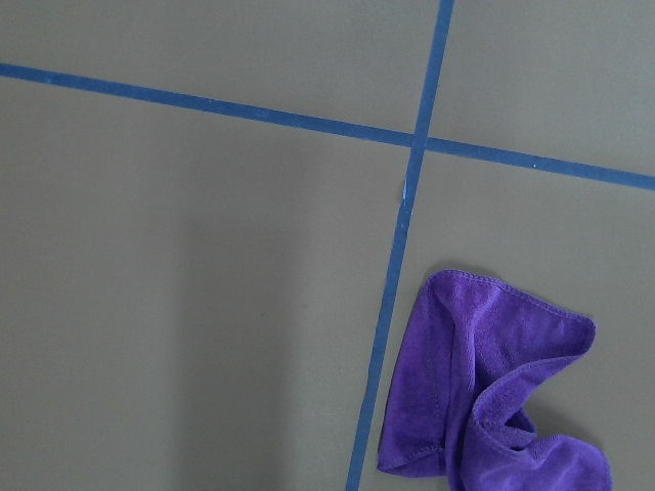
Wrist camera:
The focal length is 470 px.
Operator: Work out how far the surface at <461, 214> is from the camera's viewpoint.
Robot: approx. 358 mm
Operator: So how far away from us is the surface at <3, 41> in this picture?
Robot: approx. 364 mm
Operator: What's the camera depth reading for the surface at <560, 90>?
Robot: approx. 351 mm
Operator: Depth reading at the surface at <31, 216>?
Robot: approx. 369 mm
